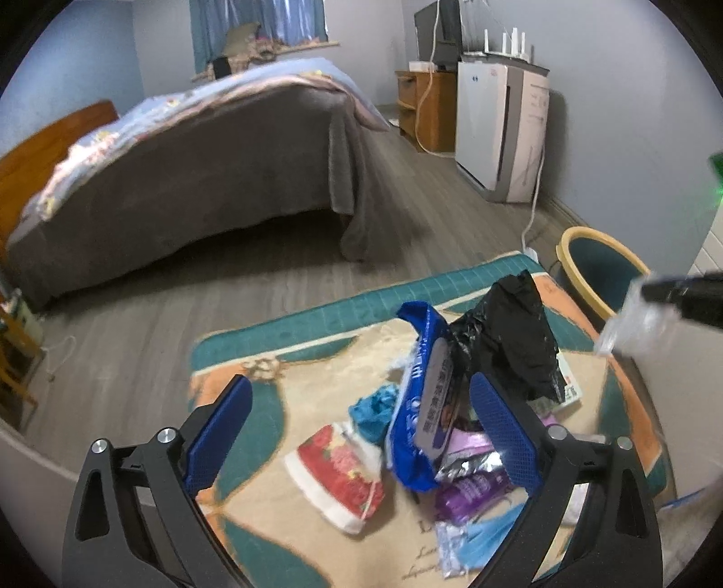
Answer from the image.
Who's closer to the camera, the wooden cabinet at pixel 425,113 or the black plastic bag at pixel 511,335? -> The black plastic bag.
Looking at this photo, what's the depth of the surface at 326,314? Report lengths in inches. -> 13.0 in.
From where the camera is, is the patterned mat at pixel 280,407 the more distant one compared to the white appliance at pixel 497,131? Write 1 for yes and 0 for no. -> 0
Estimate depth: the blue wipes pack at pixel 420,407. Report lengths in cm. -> 18.7 cm.
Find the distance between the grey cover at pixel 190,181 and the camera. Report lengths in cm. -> 59.8 cm.
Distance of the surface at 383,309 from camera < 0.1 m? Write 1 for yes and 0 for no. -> 0
